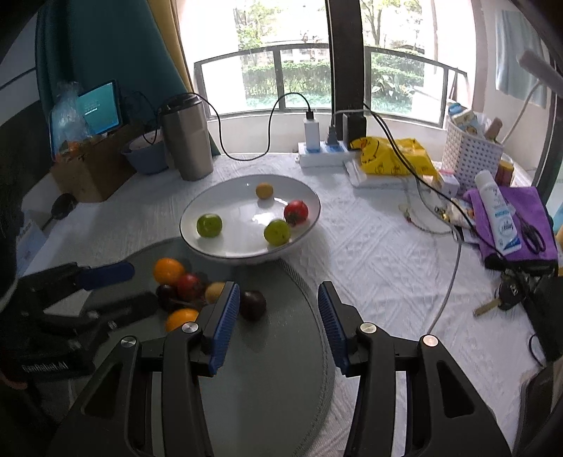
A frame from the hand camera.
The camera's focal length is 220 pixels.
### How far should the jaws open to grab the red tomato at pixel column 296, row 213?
~3.0cm

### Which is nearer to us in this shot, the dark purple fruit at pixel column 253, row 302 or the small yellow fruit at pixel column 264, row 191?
the dark purple fruit

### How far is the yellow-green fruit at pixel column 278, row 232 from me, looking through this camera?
~22.9cm

